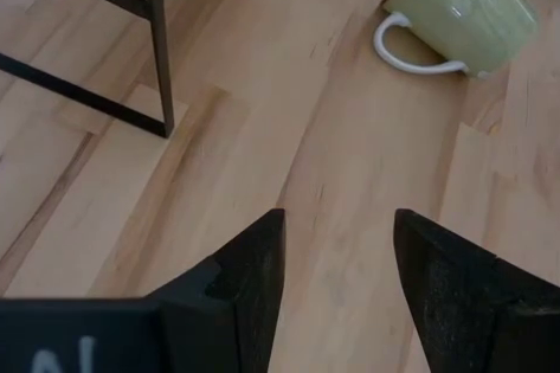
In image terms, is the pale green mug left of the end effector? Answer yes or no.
No.
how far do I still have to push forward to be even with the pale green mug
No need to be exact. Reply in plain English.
Roughly 26 cm.
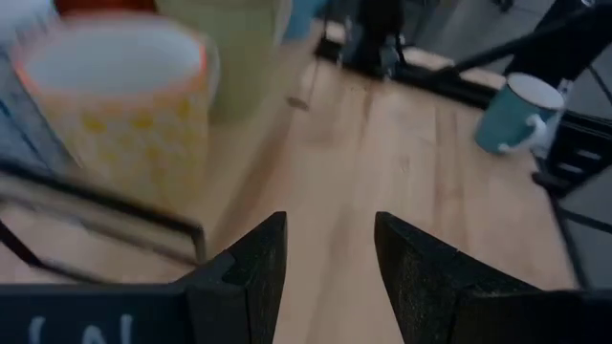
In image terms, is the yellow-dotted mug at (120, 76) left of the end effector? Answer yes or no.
Yes.
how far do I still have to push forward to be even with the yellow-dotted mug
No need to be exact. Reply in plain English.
Roughly 10 cm.
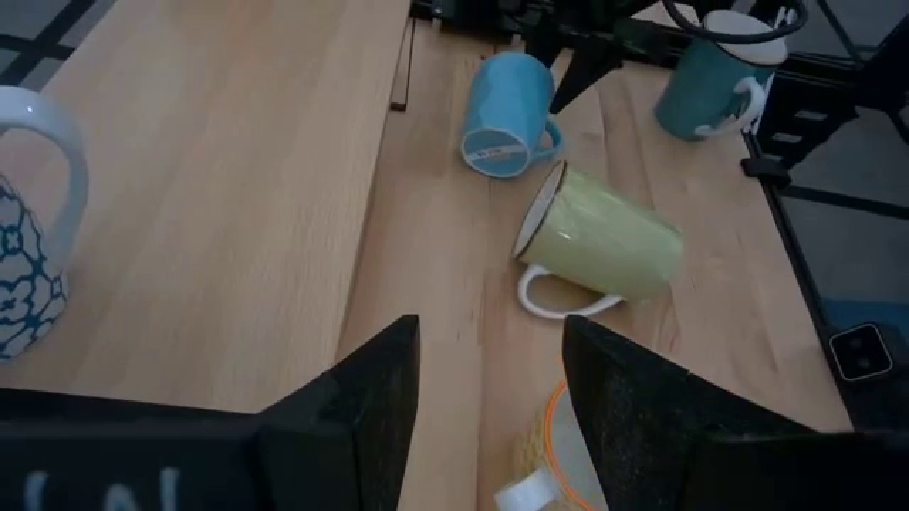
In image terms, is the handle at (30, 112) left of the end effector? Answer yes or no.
Yes.
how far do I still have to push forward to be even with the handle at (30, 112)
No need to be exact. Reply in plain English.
Roughly 5 cm.
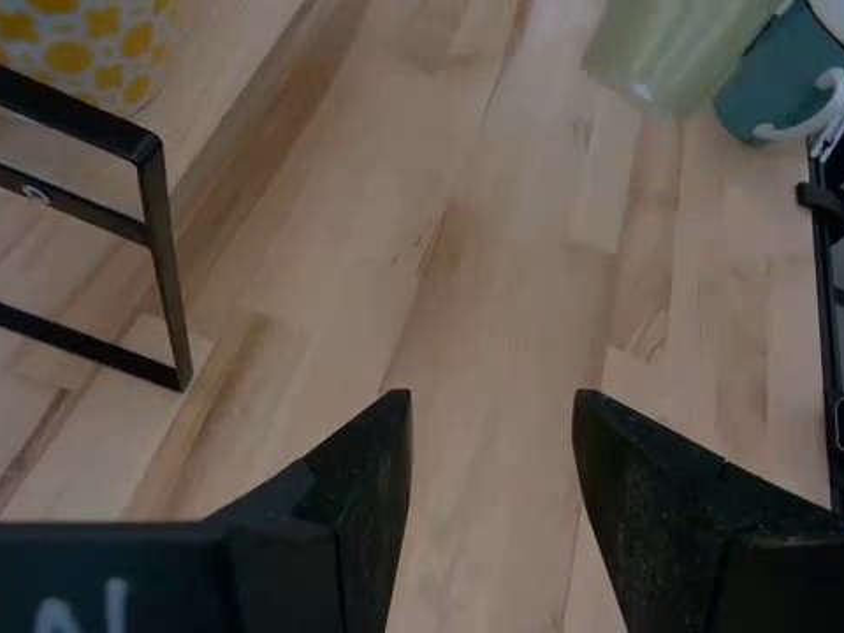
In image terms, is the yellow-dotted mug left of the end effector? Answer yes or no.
Yes.
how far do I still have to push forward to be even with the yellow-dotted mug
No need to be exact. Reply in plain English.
Roughly 8 cm.
